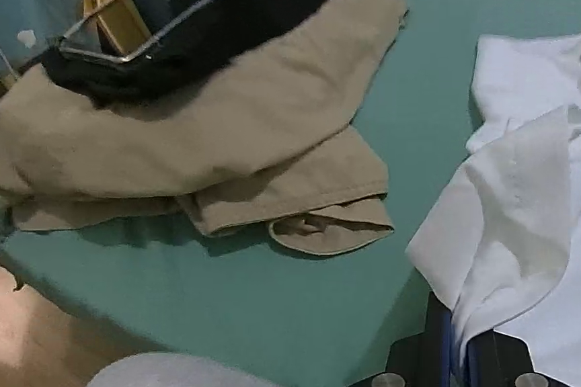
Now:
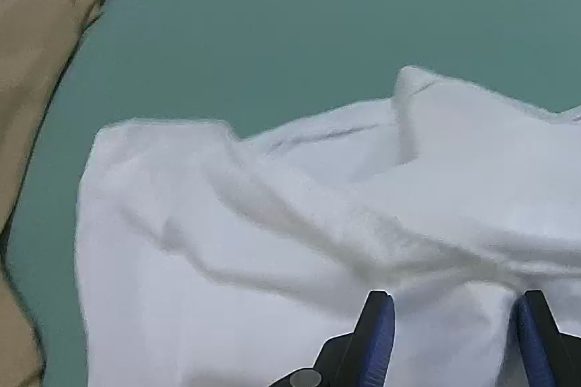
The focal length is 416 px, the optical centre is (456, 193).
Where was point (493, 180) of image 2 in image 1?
out of view
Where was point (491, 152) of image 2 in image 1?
out of view
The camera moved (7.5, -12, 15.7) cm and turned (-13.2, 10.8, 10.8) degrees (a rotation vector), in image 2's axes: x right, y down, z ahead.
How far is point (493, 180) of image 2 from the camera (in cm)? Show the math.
Match in image 1: out of view, so can't triangulate
Depth ≈ 14.6 cm
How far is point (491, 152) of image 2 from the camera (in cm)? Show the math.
Match in image 1: out of view, so can't triangulate
Depth ≈ 15.3 cm
